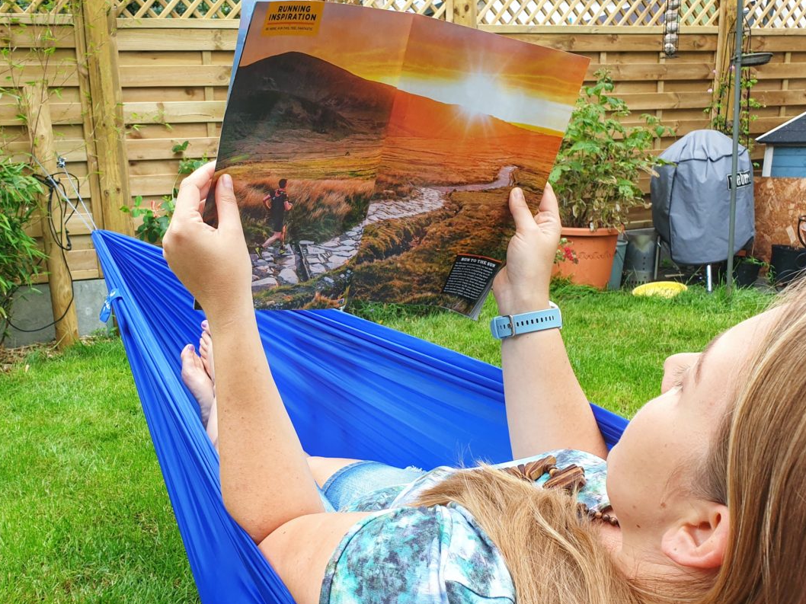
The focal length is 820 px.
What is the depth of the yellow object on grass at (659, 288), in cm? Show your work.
Opposite edges: (632, 290), (686, 289)
Actual size ≈ 27.4 cm
Apparent size = √((686 − 632)² + (290 − 289)²) = 54 px
Distance from the camera = focal length × actual size / apparent size = 820 × 27.4 / 54 = 416.1 cm
